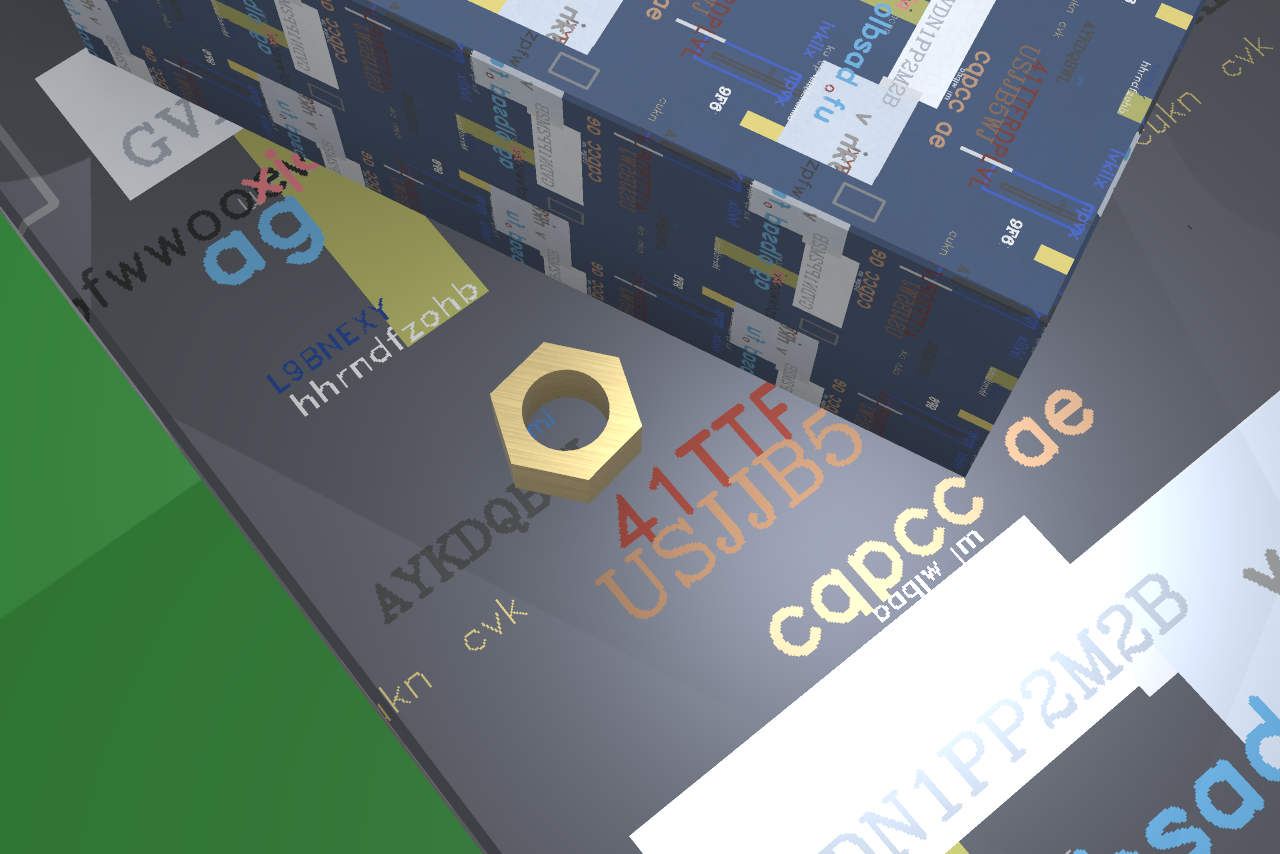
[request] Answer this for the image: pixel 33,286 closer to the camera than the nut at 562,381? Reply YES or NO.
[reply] NO
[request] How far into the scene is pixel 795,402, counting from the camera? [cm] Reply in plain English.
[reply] Roughly 34.0 cm.
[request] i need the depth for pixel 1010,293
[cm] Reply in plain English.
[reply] 27.0 cm.
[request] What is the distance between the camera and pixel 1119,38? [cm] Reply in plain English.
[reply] 28.8 cm or so.
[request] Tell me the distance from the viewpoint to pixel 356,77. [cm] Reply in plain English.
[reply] It's 31.4 cm away.
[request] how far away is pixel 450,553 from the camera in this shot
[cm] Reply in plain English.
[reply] I'd estimate 32.8 cm.
